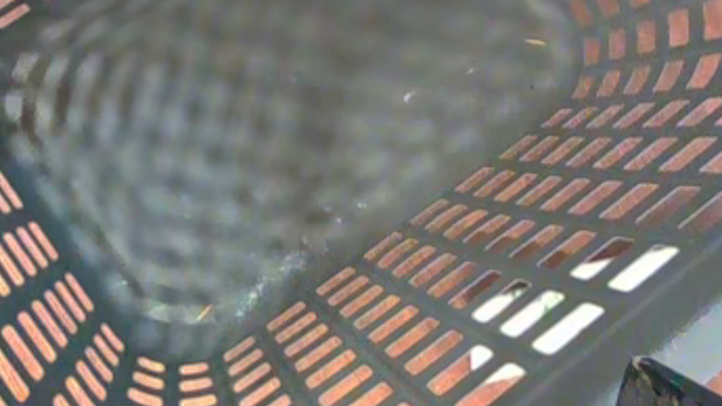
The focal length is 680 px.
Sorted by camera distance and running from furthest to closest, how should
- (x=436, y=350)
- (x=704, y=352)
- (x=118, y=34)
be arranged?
(x=118, y=34) → (x=436, y=350) → (x=704, y=352)

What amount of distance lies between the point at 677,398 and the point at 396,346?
215mm

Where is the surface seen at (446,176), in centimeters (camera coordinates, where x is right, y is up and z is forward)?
(5.5, 1.8, 45.4)

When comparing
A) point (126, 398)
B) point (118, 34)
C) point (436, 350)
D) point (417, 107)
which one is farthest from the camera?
point (417, 107)

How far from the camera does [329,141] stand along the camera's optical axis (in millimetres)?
435

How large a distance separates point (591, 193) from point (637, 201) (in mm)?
37

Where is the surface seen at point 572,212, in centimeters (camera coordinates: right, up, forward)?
(9.6, -0.4, 32.4)

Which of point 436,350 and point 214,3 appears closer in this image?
point 436,350

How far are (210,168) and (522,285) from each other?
0.674 ft

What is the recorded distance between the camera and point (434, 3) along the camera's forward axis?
45.1 centimetres

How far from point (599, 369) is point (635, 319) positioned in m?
0.021

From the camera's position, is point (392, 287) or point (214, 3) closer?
point (392, 287)

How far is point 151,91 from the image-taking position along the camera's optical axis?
1.329ft

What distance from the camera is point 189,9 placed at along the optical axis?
1.342 feet

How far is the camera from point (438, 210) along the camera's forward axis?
43.2cm

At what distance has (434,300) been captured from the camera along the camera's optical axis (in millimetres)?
317

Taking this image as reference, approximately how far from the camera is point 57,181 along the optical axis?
1.290 feet

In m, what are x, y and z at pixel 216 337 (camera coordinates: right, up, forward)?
(-0.090, -0.083, 0.419)

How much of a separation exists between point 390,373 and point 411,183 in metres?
0.188

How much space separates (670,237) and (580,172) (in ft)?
0.365

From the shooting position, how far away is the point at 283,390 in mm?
321

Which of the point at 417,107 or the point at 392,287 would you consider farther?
the point at 417,107

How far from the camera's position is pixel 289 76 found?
42.8cm
